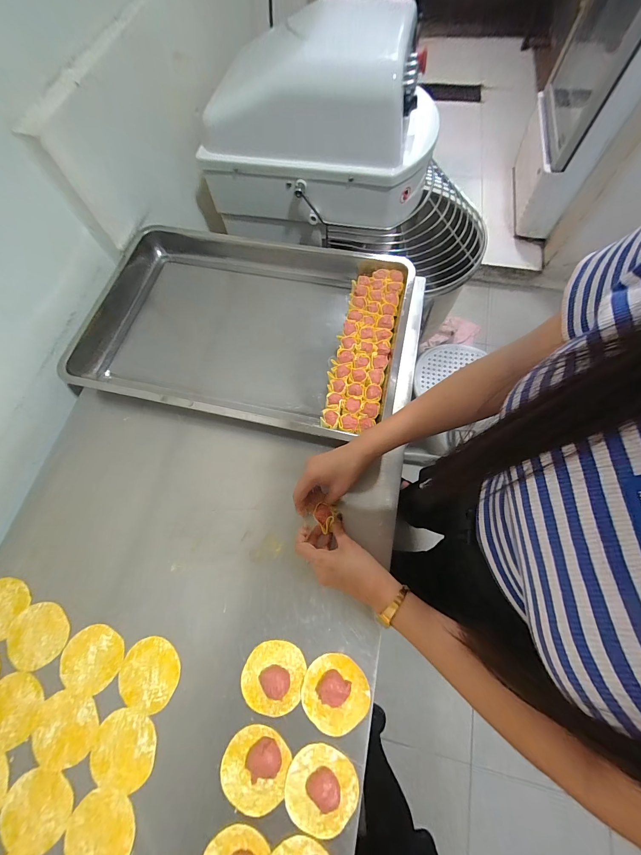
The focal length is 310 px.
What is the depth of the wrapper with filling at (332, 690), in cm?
39.5
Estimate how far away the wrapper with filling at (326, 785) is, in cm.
36.2
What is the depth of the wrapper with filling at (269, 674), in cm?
40.3
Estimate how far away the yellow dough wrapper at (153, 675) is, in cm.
42.0
